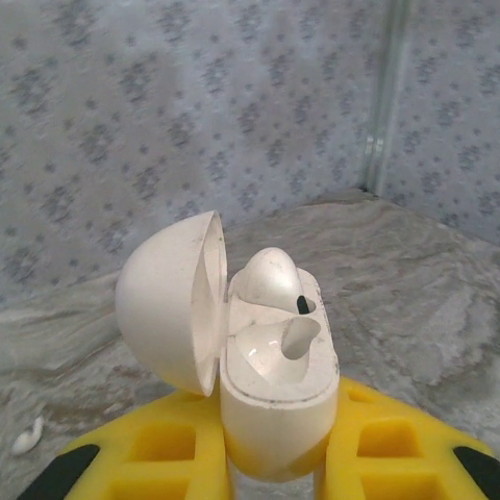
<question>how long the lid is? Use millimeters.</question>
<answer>29 millimetres</answer>
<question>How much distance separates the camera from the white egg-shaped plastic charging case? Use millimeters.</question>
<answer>75 millimetres</answer>
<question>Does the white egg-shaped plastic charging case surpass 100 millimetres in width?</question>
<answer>no</answer>
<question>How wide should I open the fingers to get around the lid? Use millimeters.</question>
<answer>19 millimetres</answer>
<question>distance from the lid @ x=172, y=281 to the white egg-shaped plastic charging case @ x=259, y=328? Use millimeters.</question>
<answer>19 millimetres</answer>
